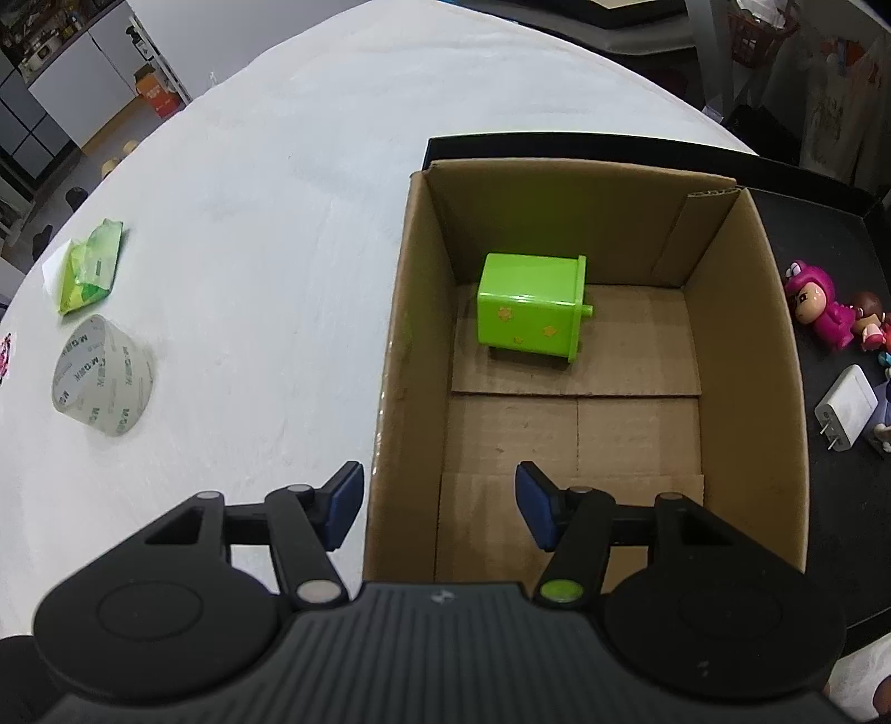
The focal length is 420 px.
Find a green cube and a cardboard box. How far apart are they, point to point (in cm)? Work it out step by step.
Green cube: at (530, 307), depth ≈ 18.2 cm
Cardboard box: at (682, 388), depth ≈ 19.7 cm
Offset across the image ≈ 9.8 cm
Depth offset = 19.7 - 18.2 = 1.5 cm
Distance = sqrt(offset across the image^2 + depth offset^2) = sqrt(9.8^2 + 1.5^2) = 9.9 cm
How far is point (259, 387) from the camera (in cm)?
25.0
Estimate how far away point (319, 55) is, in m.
0.419
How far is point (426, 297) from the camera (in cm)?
17.5
